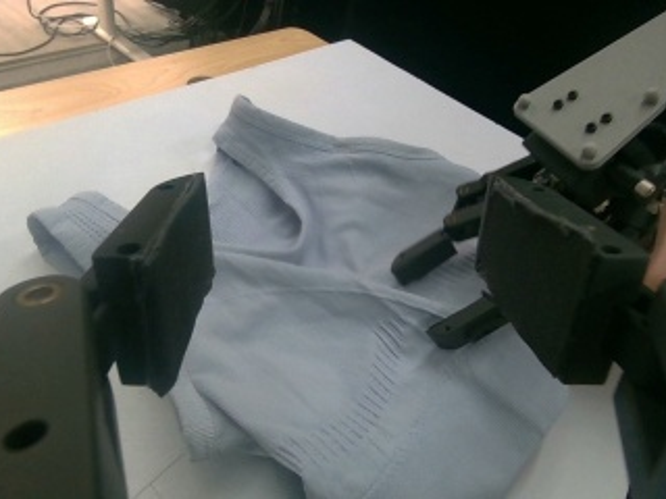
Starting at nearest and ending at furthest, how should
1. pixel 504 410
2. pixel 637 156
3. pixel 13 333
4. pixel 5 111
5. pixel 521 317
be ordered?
pixel 13 333 → pixel 521 317 → pixel 637 156 → pixel 504 410 → pixel 5 111

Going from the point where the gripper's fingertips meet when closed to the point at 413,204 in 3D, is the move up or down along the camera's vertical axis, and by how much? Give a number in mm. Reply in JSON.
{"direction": "up", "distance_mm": 30}

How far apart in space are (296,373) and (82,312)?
0.20 m

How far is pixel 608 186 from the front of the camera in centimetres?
22.9

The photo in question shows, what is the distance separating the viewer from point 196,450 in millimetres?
209

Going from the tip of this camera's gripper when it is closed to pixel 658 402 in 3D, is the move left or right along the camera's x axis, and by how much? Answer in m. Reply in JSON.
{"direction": "right", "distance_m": 0.050}

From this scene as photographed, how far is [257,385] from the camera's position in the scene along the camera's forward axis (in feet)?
0.80

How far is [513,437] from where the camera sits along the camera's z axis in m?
0.26

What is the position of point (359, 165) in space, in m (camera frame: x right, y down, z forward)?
(0.020, -0.067, 0.361)

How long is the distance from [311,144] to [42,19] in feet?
6.50

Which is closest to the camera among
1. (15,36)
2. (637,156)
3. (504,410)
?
(637,156)

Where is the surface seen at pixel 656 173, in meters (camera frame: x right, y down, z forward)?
(0.156, -0.037, 0.222)

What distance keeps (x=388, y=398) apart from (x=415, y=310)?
0.186 ft

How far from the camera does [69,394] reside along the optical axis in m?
0.05

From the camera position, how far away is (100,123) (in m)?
0.40

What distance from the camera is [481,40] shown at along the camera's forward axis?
1262 mm

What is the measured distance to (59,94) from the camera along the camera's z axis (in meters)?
0.44

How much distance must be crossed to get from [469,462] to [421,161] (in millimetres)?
213

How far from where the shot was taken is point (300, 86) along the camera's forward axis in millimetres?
534

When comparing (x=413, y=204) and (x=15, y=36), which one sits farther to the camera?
(x=15, y=36)

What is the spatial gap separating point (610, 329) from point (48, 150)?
404mm

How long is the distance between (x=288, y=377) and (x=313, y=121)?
0.31 meters

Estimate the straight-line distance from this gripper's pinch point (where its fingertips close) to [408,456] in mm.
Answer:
172

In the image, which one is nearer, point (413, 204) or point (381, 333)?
point (381, 333)

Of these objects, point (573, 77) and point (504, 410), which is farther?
point (504, 410)

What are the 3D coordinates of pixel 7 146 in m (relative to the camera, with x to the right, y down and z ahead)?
(-0.261, -0.083, 0.349)

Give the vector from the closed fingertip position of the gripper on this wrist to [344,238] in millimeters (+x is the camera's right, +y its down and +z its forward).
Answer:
(8, -4, 231)
